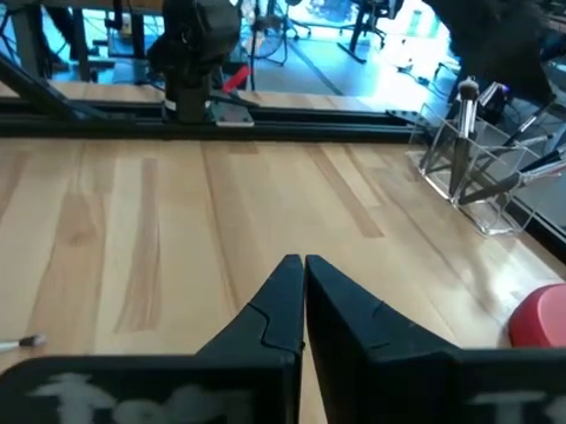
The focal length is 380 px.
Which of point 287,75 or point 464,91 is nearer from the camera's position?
point 464,91

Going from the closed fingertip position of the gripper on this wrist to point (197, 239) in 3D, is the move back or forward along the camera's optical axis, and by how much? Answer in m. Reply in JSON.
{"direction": "forward", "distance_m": 0.234}

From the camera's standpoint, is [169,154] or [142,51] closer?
[169,154]

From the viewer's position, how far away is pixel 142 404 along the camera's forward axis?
1.35 inches

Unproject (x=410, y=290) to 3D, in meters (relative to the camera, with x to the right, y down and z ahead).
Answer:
(0.112, 0.068, 0.338)

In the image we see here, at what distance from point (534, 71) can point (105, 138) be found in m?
0.45

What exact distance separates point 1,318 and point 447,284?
352 millimetres

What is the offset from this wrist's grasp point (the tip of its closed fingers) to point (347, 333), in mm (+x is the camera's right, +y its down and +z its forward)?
(3, 4, -44)

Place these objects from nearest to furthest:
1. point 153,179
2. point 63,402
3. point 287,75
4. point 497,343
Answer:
point 63,402, point 497,343, point 153,179, point 287,75

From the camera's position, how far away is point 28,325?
0.819ft

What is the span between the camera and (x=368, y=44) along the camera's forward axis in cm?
469.3

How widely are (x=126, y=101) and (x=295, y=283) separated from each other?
0.50 m

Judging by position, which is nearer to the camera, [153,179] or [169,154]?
[153,179]

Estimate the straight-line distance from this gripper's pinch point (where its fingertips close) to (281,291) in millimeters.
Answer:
30

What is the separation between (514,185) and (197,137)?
37.4cm

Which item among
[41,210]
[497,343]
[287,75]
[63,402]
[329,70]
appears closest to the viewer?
[63,402]

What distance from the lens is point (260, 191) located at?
1.379ft

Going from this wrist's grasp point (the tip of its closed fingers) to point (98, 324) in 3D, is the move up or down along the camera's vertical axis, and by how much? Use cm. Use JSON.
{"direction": "down", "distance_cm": 6.0}

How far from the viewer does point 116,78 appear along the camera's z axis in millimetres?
2420

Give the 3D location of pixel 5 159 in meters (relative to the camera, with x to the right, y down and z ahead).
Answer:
(-0.291, -0.055, 0.390)

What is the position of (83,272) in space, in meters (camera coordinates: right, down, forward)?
(-0.154, 0.047, 0.292)

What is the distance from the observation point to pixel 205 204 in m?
0.39

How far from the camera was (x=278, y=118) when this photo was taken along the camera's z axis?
0.55 meters

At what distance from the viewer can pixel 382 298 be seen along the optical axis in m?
0.33

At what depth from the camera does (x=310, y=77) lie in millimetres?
3353

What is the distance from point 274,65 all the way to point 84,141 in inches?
129.13

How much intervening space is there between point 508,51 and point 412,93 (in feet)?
11.06
